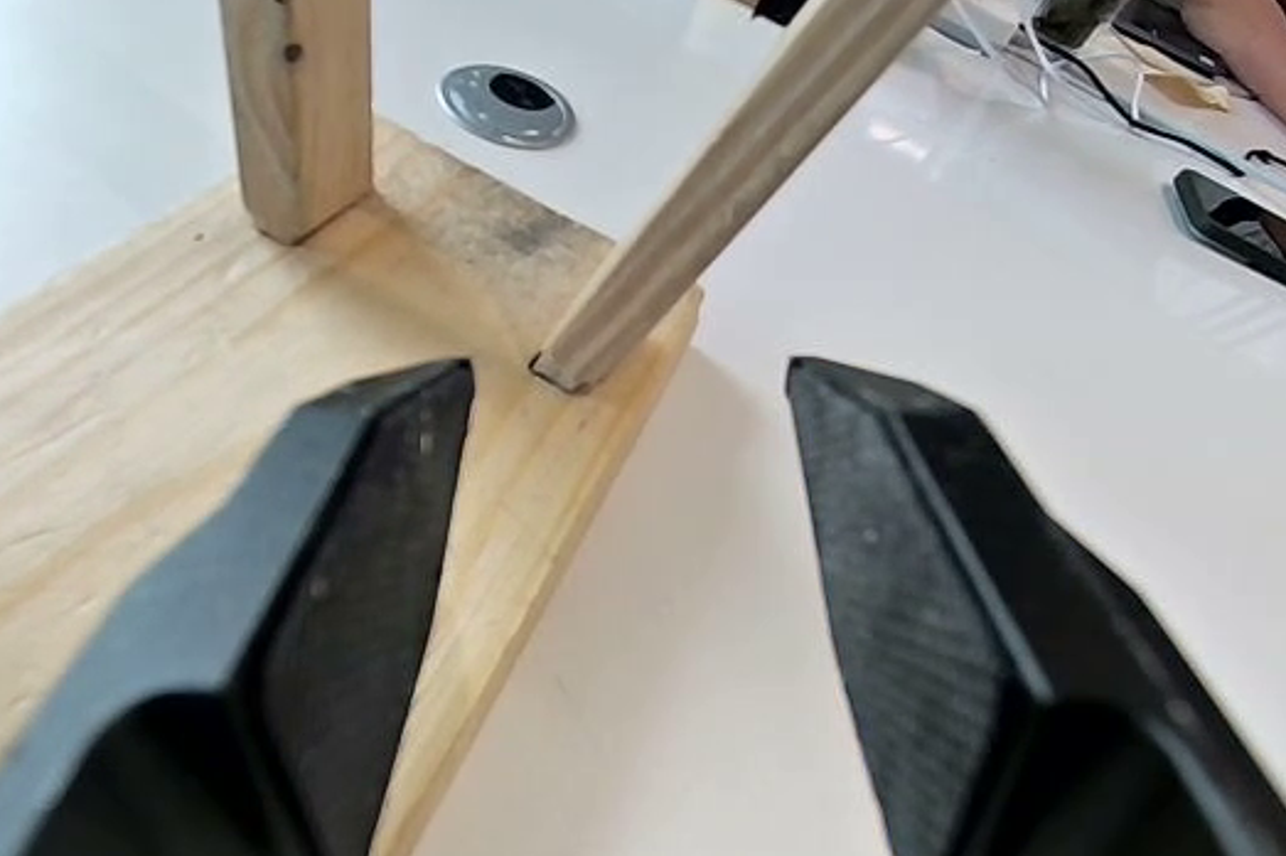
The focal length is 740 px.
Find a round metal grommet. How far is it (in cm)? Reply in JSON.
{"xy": [502, 104], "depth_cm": 32.0}
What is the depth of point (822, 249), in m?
0.328
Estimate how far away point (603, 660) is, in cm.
17.8
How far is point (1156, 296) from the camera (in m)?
0.394
